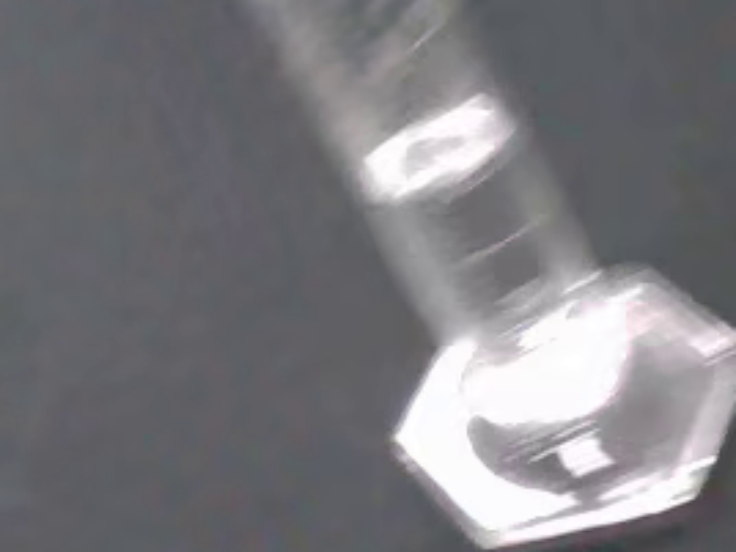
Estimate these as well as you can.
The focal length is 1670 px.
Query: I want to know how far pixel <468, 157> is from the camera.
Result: 10.1 in.
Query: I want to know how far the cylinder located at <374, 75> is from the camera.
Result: 9.7 in.
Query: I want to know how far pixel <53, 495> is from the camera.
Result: 13.8 in.
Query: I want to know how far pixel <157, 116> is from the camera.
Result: 17.0 in.
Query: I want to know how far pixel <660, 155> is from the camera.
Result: 13.9 in.
